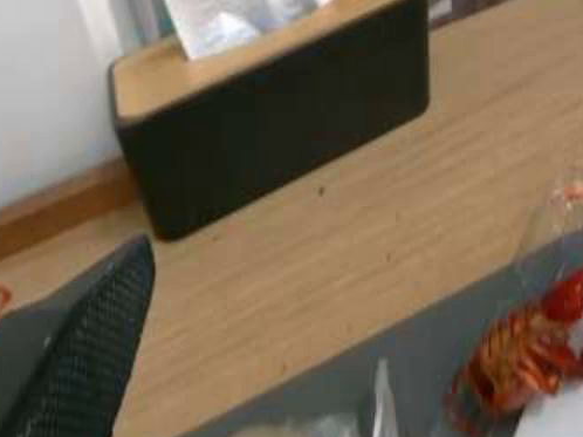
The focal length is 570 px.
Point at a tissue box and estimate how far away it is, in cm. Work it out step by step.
Pixel: (217, 129)
Endpoints: (127, 158), (427, 28)
Size in the image = √((427 - 127)² + (158 - 28)²) = 327 px
Actual size ≈ 23.1 cm
Depth = focal length × actual size / size in the image = 570 × 23.1 / 327 = 40.3 cm
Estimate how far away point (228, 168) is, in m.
0.41
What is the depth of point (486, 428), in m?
0.27
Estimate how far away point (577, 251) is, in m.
0.34
